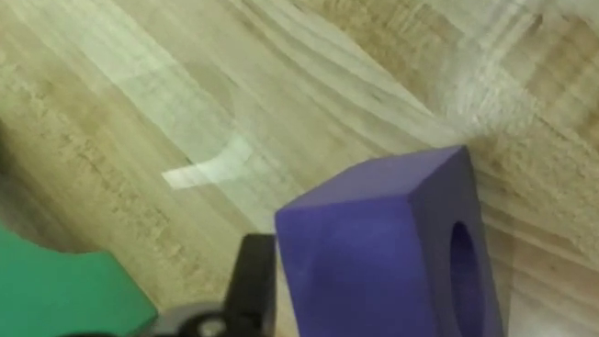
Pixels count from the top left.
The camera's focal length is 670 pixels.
[INFO] far object point (551, 70) vs point (322, 278): point (551, 70)
[INFO] the purple block at (355, 288) observed depth: 6.4 in
[INFO] distance camera to point (120, 250): 11.5 in
[INFO] depth order point (571, 334) vs point (202, 273) - farther: point (202, 273)
[INFO] point (571, 334) ↔ the purple block at (355, 288) distance: 3.9 in
[INFO] camera range to point (544, 162): 8.4 in
[INFO] est. distance point (544, 162) to point (120, 250): 7.0 in
